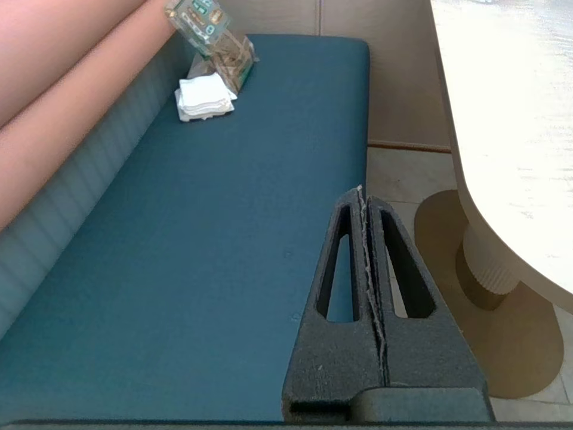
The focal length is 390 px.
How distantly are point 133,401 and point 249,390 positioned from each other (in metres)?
0.138

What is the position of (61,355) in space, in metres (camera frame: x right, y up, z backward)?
(-0.287, -0.181, -0.526)

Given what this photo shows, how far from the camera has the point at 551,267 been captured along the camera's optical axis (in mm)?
274

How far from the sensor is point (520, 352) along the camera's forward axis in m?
0.865

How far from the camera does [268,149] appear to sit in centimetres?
79.6

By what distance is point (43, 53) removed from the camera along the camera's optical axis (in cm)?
57.7

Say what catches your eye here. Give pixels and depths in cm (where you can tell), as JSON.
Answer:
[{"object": "table pedestal", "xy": [489, 268]}, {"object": "blue bench seat", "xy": [181, 251], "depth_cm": 62.9}]

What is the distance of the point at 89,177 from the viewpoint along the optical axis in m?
0.710

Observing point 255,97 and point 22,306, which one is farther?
point 255,97

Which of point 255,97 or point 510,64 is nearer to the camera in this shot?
point 510,64

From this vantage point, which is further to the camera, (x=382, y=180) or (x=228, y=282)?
(x=382, y=180)

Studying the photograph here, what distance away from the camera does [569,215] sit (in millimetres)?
310

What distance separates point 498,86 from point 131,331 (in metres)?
0.567

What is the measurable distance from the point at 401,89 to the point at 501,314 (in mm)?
810

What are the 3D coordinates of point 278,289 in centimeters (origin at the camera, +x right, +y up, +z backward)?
(-1.0, -10.8, -57.1)

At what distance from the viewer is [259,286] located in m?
0.576

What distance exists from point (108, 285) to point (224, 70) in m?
0.589

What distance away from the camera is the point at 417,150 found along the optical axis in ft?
4.845
